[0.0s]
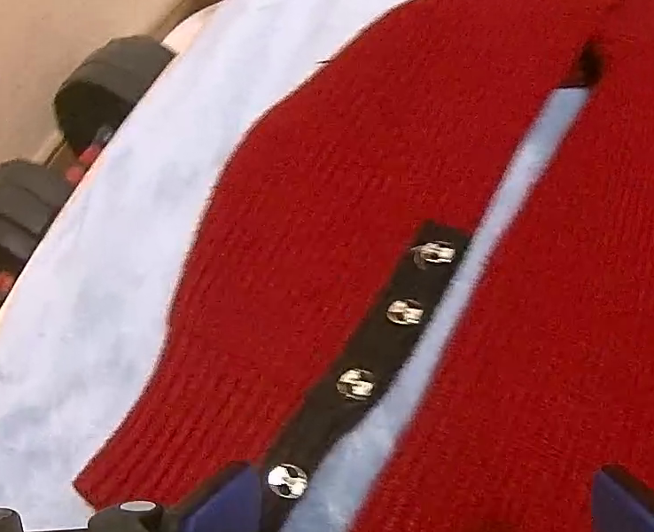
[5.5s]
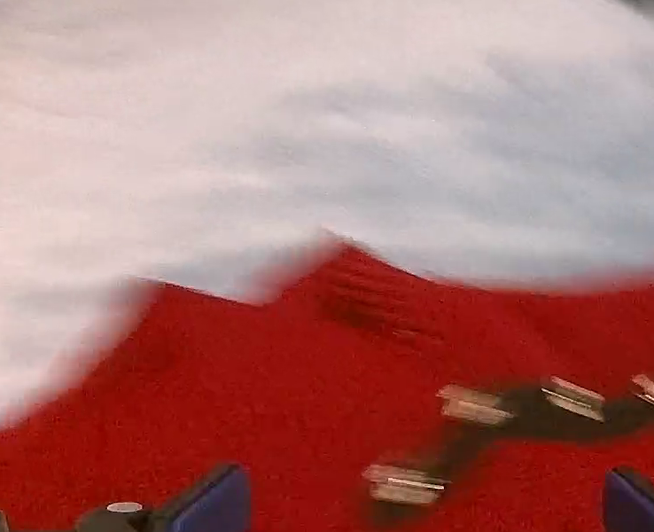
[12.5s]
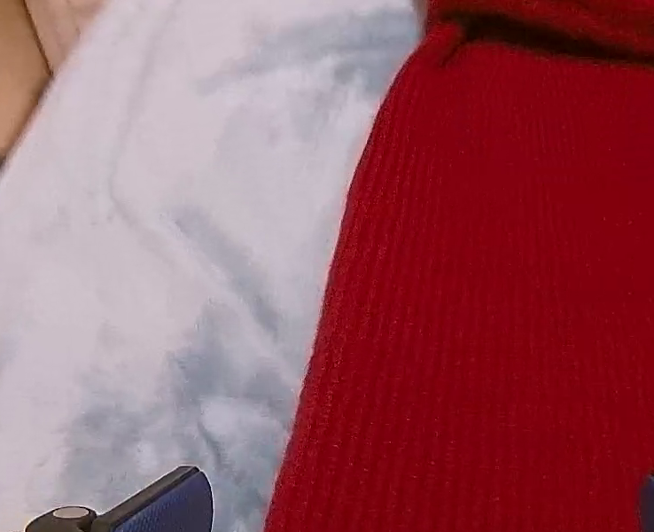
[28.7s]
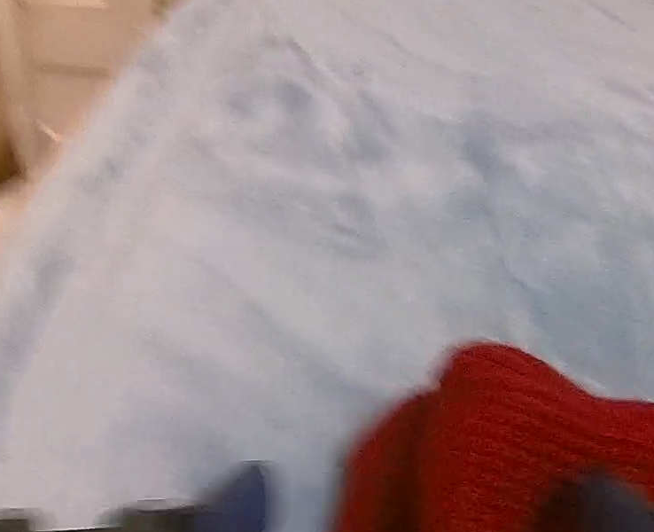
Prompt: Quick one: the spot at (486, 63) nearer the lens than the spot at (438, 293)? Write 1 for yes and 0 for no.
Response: 0

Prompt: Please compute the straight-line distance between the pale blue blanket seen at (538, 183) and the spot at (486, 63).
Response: roughly 129 mm

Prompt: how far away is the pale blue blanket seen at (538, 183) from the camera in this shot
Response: Depth: 357 mm.

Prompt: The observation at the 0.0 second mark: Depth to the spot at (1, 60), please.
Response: Somewhere near 742 mm.

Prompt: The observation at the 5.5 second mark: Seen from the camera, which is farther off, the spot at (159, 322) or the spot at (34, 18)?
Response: The spot at (34, 18) is deeper.

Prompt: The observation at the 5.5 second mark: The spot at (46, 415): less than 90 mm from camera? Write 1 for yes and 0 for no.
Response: 0

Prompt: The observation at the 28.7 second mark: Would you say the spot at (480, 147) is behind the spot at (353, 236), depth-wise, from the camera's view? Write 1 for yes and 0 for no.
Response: 1

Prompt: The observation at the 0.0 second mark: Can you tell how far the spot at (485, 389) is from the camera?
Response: 240 mm from the camera.

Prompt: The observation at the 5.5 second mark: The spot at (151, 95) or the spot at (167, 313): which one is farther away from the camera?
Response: It would be the spot at (151, 95).

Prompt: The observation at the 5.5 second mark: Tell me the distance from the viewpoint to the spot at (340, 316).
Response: Looks like 228 mm.

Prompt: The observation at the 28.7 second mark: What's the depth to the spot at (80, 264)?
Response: I'd estimate 292 mm.

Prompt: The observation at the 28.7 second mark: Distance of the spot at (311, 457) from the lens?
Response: The spot at (311, 457) sits about 235 mm away.

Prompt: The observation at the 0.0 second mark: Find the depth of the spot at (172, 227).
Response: That's 305 mm.

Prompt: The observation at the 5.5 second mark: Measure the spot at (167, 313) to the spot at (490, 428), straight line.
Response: Approximately 124 mm.

